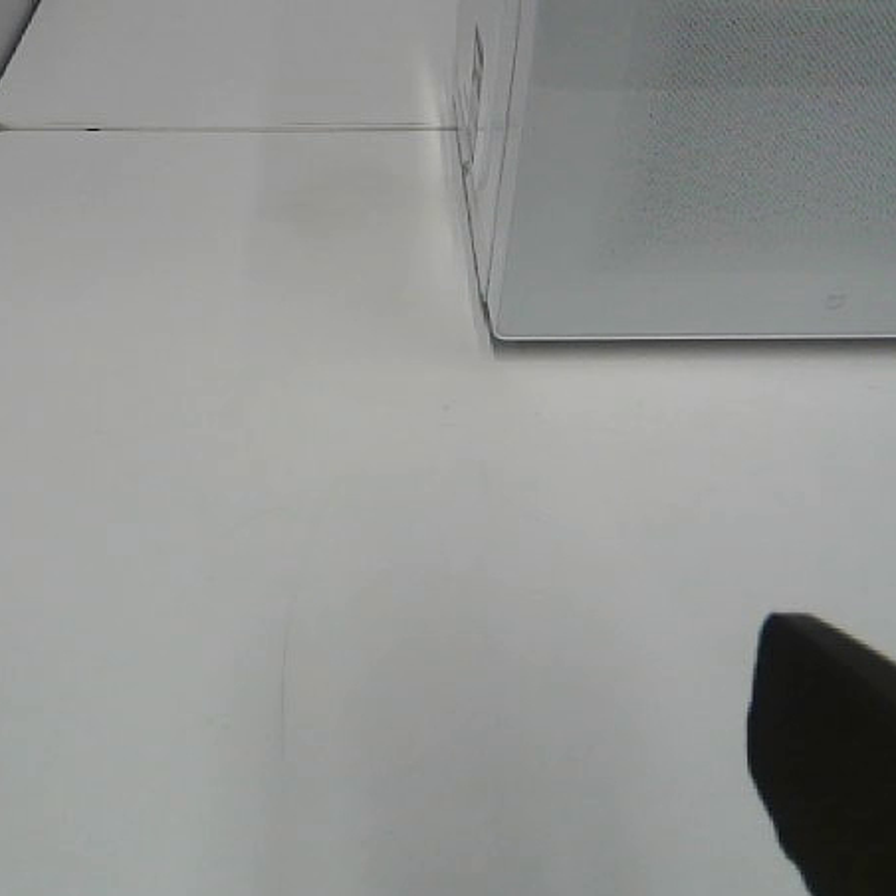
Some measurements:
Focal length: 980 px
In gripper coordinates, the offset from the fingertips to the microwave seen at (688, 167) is 154 mm right, 27 mm up and 354 mm forward.
